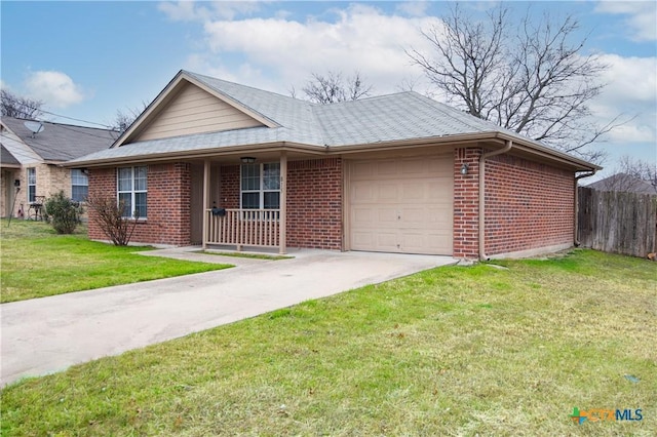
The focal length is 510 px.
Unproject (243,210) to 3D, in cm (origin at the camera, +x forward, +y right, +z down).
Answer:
(1176, -197, -18)

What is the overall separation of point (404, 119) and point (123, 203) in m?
8.11

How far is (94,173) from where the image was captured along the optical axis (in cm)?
1581

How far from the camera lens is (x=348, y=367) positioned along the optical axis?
3.93 meters

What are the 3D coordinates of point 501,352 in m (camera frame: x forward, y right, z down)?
(4.39, 1.50, 1.16)

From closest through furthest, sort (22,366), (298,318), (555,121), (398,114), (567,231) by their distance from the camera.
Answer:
(22,366) < (298,318) < (398,114) < (567,231) < (555,121)

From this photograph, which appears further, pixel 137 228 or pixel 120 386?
pixel 137 228

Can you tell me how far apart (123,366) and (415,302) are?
3.58 m

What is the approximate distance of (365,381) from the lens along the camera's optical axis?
3652 mm

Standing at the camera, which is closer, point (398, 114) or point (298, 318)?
point (298, 318)

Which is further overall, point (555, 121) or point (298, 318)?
point (555, 121)

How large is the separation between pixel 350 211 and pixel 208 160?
3807mm

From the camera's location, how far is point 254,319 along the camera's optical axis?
211 inches

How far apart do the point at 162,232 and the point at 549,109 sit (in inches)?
819

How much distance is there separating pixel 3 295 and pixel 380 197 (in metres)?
7.45

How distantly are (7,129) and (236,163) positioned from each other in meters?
17.3

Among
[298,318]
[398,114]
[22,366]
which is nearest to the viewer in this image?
[22,366]

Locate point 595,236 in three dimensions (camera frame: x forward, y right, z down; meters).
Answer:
(15.67, 8.29, 0.56)

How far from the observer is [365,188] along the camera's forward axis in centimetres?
1173

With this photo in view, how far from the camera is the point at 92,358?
4.14 metres

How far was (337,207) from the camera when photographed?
11.9 metres

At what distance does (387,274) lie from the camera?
835cm

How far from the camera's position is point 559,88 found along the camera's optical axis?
84.8 feet
